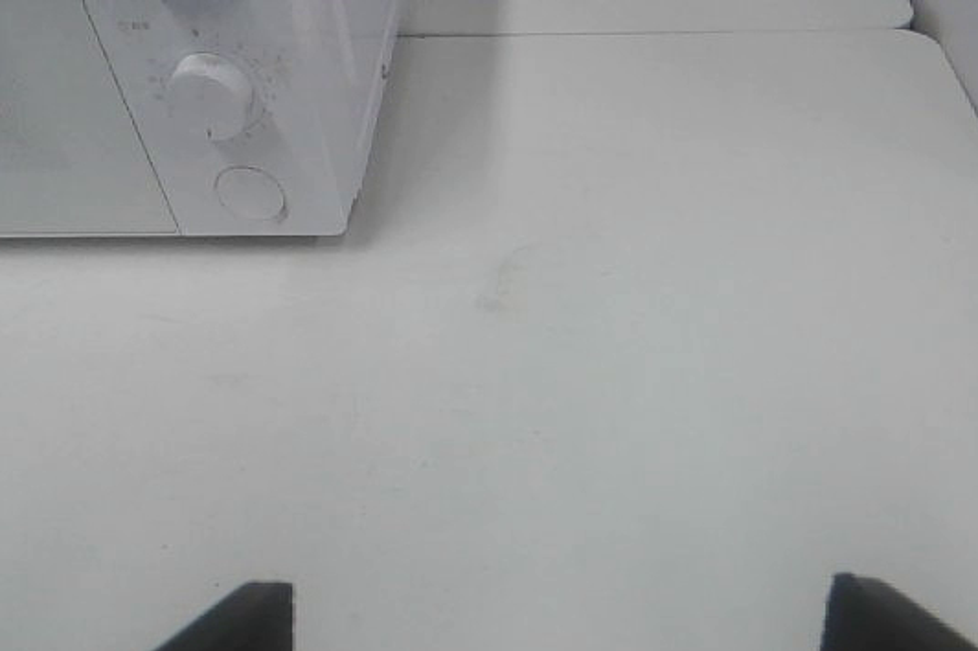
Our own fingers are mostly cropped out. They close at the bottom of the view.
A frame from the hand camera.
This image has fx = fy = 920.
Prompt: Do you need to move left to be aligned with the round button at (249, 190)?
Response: Yes

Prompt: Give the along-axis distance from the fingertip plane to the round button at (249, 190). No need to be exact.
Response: 16 inches forward.

